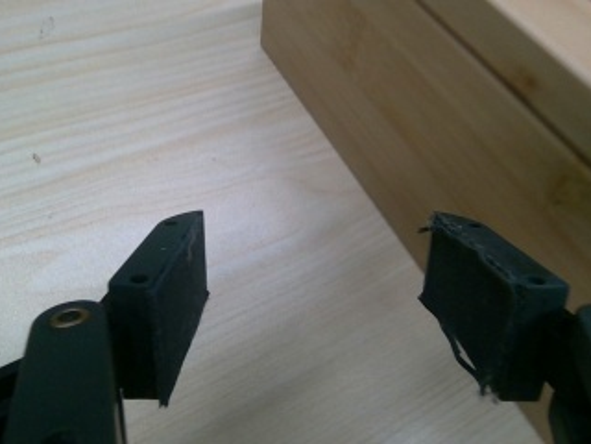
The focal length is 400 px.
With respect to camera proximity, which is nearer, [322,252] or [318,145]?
[322,252]

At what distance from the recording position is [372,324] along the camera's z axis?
13.9cm

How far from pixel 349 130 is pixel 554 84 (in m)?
0.082

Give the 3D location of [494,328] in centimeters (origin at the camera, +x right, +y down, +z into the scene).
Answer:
(3.6, 1.9, 7.4)

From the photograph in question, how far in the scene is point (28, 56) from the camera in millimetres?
181

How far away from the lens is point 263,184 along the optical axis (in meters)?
0.161

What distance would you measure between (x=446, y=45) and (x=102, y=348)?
0.102 meters

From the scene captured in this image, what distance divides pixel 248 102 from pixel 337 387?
12.4 cm

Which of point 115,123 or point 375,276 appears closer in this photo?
point 375,276

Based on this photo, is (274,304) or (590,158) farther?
(274,304)

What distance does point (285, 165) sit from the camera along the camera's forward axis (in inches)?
6.58

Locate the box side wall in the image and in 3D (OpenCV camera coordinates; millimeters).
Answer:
[466, 137], at (46, -23, 108)

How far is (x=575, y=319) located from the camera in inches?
2.55

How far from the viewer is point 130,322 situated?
2.68 inches

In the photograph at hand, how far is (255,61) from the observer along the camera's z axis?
19.5cm

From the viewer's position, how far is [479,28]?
0.093 metres

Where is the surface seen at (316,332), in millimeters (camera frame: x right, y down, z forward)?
(7, 37, 135)

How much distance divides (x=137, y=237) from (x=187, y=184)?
0.029m
